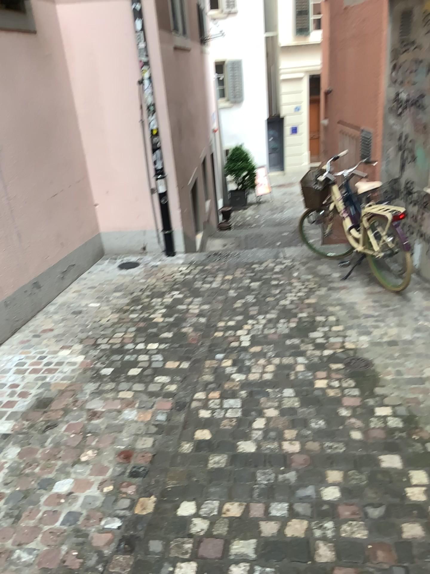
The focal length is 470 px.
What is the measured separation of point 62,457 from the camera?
8.12ft

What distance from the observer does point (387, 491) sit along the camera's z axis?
2.06 meters

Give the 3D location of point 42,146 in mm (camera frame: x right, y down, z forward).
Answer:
(-1694, -1332, 4691)

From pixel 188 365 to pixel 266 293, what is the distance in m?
1.51

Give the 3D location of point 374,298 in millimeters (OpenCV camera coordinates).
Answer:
(1423, 155, 4223)

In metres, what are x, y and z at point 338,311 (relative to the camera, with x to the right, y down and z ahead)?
(1.05, 0.26, 4.01)

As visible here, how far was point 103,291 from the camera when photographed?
4.93m

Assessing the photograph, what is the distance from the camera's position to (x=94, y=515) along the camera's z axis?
2.08m

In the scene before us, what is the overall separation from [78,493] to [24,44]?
3.99m

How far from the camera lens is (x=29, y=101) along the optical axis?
14.5 ft

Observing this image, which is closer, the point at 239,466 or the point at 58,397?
the point at 239,466

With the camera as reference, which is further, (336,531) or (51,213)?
(51,213)

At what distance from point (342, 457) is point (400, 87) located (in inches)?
137

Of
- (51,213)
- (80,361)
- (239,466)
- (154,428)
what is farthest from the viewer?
(51,213)

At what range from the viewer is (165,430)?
2.65 metres

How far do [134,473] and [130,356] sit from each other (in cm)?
128

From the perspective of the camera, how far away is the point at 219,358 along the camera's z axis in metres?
3.41

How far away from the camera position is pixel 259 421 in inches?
104

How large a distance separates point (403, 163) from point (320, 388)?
263 centimetres

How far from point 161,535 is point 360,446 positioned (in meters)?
1.05

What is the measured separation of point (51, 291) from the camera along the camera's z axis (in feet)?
15.4

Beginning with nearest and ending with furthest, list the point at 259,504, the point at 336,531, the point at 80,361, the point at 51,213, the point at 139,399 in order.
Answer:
the point at 336,531 → the point at 259,504 → the point at 139,399 → the point at 80,361 → the point at 51,213

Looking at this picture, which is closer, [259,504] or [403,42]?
[259,504]
